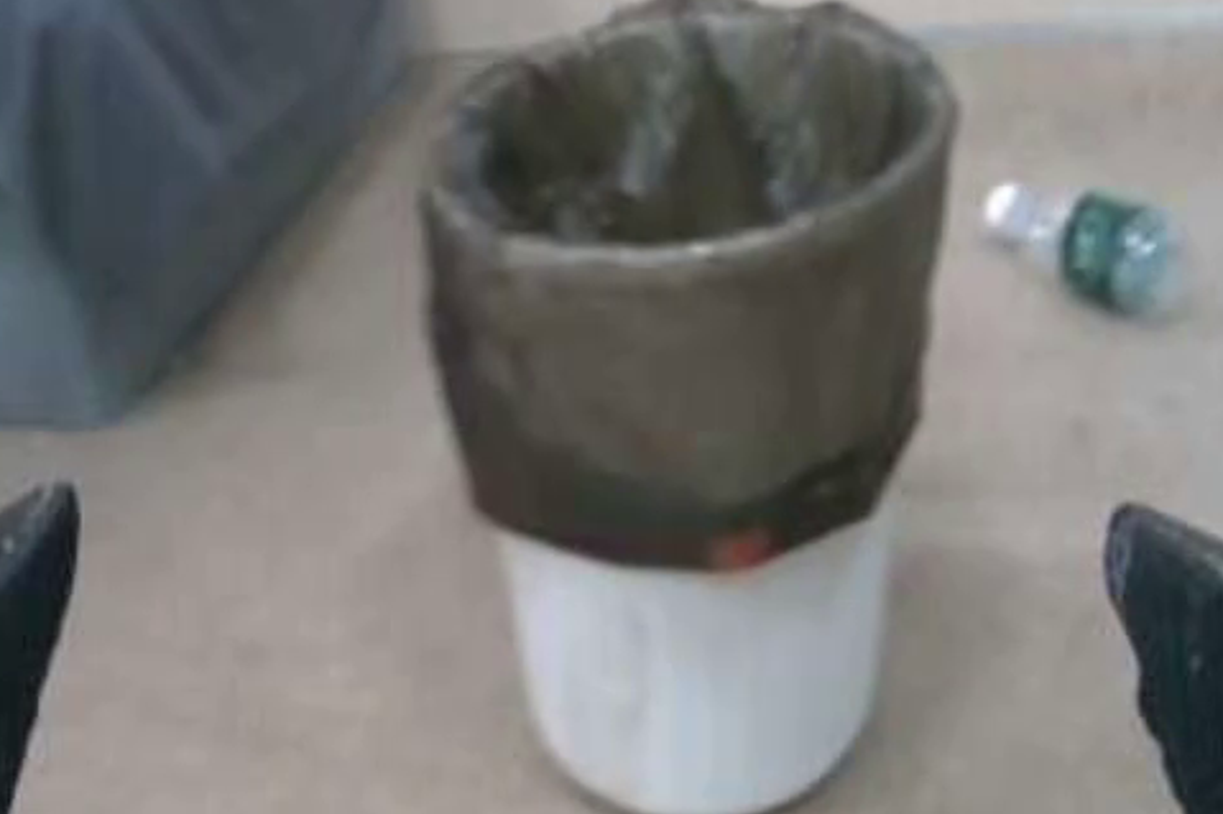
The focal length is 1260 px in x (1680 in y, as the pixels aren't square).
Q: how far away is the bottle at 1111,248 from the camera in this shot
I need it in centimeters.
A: 94.6cm
